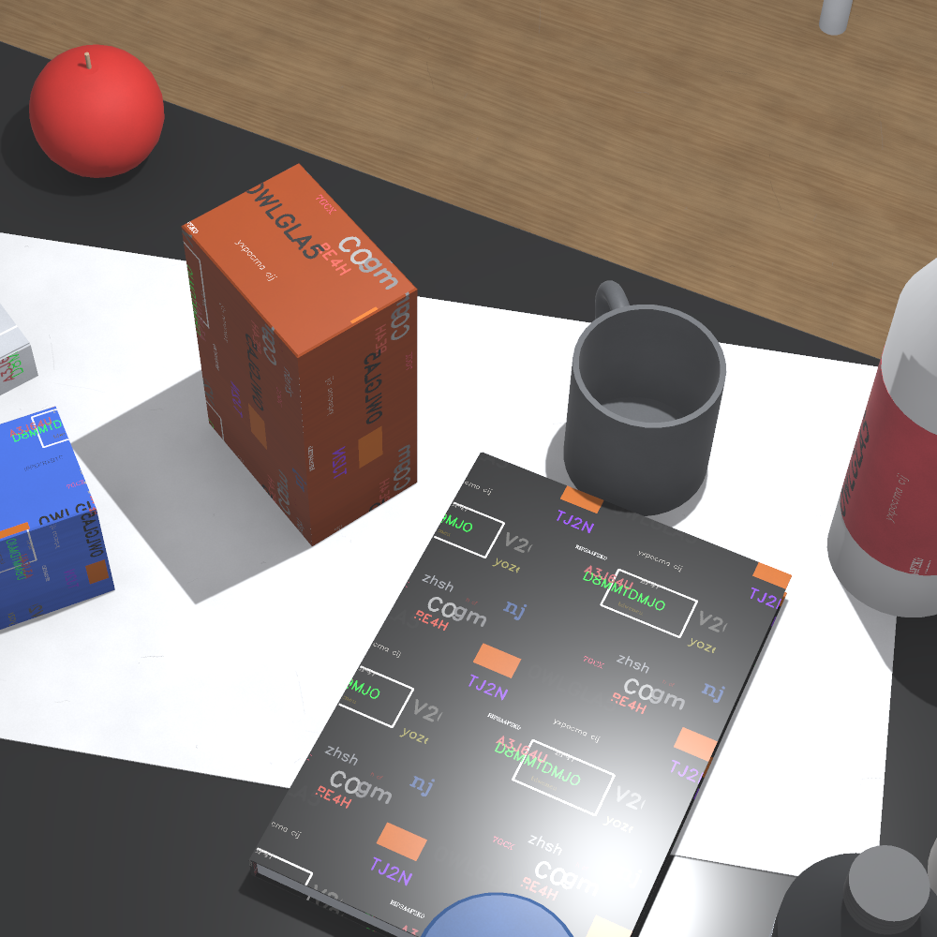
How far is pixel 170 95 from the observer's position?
6.788 ft

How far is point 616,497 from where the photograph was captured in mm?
1060

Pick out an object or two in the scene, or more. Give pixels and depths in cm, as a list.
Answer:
- book (526,715): 98.7 cm

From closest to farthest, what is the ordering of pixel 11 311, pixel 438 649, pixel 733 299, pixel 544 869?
pixel 544 869 → pixel 438 649 → pixel 11 311 → pixel 733 299

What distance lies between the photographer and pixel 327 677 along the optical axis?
1016 millimetres

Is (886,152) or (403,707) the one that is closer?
(403,707)

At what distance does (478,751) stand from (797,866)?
0.507 ft

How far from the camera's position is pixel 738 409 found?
1109 mm

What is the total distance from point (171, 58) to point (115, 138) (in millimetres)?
982

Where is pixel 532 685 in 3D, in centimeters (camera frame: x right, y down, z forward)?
(3.0, 10.2, 99.6)

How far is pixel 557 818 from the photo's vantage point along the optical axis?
958mm

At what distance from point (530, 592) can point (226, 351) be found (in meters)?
0.186

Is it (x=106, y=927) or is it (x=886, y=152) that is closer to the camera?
(x=106, y=927)

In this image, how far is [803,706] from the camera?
101.3cm

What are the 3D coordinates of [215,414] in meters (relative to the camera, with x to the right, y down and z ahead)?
(-0.128, -0.027, 1.078)

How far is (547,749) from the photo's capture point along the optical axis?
0.978 m

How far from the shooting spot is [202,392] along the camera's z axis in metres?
1.109

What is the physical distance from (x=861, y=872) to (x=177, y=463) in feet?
1.458
